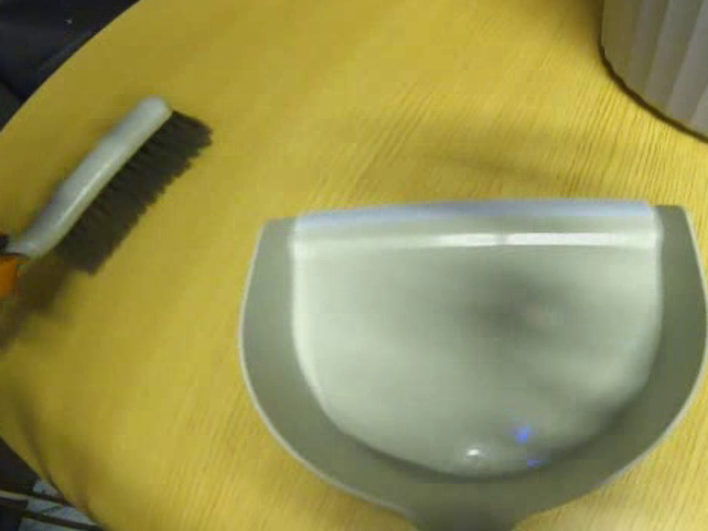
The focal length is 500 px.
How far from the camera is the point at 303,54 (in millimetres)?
370

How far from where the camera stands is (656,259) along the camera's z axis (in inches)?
6.75

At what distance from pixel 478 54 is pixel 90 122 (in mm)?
379

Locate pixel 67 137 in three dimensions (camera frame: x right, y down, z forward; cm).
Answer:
(-31.0, -16.4, 44.0)

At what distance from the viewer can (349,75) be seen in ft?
1.10

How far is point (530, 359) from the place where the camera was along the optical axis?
0.578ft

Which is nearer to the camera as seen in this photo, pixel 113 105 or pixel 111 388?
pixel 111 388

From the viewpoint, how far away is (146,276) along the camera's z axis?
0.954 feet

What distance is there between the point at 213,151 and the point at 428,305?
218 millimetres

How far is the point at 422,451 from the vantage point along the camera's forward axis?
17.3cm

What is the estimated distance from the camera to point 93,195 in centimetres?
27.1

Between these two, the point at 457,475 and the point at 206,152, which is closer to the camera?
the point at 457,475

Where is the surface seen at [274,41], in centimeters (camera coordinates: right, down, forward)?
(-8.1, -23.0, 39.7)

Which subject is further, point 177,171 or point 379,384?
point 177,171

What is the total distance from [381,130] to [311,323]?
0.515 ft

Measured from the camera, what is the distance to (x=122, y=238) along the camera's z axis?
1.026 ft

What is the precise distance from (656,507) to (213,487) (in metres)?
0.21
